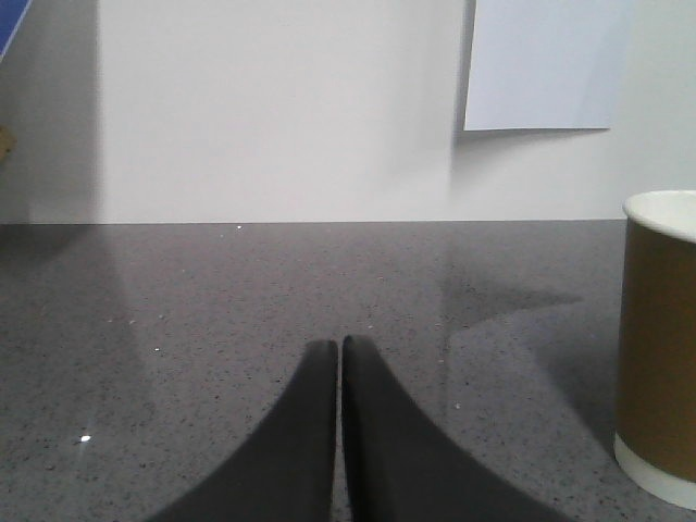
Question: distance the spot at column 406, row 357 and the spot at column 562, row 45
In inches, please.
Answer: approximately 16.4 inches

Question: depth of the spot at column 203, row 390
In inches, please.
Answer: approximately 12.9 inches

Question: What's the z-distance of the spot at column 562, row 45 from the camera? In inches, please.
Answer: approximately 23.1 inches

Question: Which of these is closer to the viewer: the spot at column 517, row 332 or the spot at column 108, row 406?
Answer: the spot at column 108, row 406

